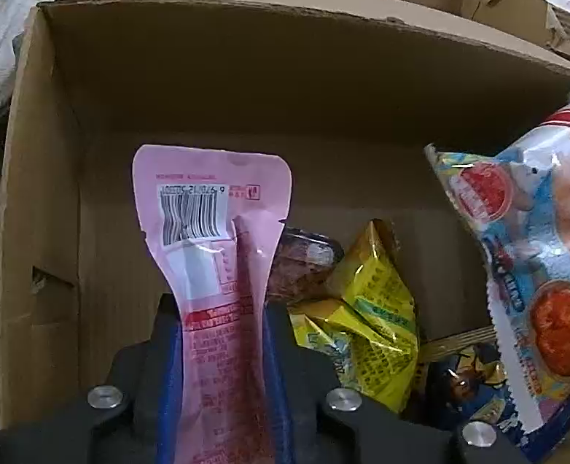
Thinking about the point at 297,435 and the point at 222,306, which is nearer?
the point at 297,435

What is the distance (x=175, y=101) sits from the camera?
0.188m

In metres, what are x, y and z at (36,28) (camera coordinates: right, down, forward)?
(-0.074, -0.062, 0.111)

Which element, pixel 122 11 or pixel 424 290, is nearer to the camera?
pixel 122 11

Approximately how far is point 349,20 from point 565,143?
0.322 feet

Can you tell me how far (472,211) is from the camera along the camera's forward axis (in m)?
0.156

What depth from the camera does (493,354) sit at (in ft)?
0.649

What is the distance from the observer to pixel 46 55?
12.3 centimetres

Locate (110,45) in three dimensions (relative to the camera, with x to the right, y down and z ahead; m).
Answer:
(-0.060, -0.066, 0.140)

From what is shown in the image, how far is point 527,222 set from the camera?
149 mm

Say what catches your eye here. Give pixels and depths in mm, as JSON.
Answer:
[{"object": "open cardboard box", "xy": [290, 75], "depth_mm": 176}, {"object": "pink pouch", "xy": [210, 228], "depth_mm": 117}, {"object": "yellow bag", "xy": [363, 316], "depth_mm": 173}, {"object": "dark red packet", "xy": [305, 250], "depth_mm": 225}]

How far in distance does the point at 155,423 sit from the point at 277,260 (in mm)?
149

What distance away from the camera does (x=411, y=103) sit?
0.680 feet

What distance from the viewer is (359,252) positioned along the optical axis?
0.184 metres

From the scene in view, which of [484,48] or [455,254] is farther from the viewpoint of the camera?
[455,254]

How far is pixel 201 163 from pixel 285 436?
0.242 feet

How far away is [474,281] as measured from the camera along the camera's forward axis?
252mm

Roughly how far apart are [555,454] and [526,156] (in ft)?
0.465
